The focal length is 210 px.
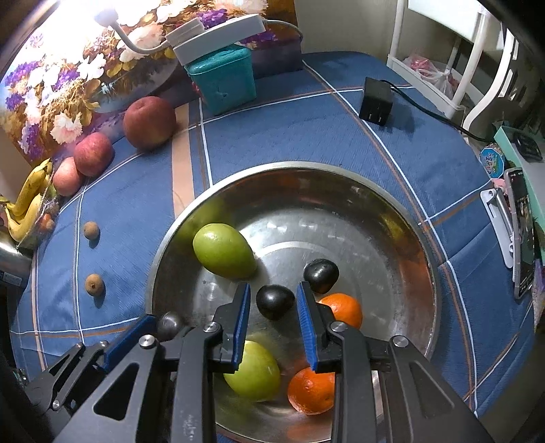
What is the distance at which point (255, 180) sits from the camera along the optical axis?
175 millimetres

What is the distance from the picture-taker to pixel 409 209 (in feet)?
0.587

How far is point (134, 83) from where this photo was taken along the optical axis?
21.4 cm

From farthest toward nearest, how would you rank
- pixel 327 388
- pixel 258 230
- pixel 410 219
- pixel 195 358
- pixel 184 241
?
pixel 258 230, pixel 184 241, pixel 410 219, pixel 327 388, pixel 195 358

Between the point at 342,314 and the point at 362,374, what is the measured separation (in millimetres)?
77

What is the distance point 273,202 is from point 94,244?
249 mm

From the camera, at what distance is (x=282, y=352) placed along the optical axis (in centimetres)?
15.1

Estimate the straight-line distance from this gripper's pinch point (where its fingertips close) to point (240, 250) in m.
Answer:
0.043

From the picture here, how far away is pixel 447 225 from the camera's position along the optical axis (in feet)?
0.549

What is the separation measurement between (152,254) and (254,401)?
169 millimetres

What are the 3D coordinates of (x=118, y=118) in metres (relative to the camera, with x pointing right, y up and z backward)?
(-0.267, 0.202, -0.249)

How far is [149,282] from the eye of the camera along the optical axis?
0.490 ft

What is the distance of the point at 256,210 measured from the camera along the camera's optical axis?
188 millimetres

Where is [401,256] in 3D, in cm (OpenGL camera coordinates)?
(10.9, -1.9, -15.2)

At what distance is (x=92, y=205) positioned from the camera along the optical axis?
23.2 centimetres

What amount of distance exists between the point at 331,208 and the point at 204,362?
6.20 inches

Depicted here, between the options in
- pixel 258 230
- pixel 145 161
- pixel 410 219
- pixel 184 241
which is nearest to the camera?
pixel 410 219

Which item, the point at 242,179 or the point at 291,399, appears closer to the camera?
the point at 291,399

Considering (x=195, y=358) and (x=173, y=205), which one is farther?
(x=173, y=205)

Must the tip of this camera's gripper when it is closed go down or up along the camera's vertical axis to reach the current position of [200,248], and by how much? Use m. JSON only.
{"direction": "up", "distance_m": 0.025}

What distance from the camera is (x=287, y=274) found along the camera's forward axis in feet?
0.570

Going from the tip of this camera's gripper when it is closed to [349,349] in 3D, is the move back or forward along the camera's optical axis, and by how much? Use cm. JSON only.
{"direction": "back", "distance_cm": 6.4}

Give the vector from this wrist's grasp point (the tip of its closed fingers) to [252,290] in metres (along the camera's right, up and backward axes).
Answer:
(-0.017, -0.011, -0.043)

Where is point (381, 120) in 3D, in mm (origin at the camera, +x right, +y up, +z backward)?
(141, 147, -212)

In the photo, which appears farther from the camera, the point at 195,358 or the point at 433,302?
the point at 433,302

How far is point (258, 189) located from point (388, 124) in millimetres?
204

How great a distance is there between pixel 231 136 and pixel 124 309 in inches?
9.34
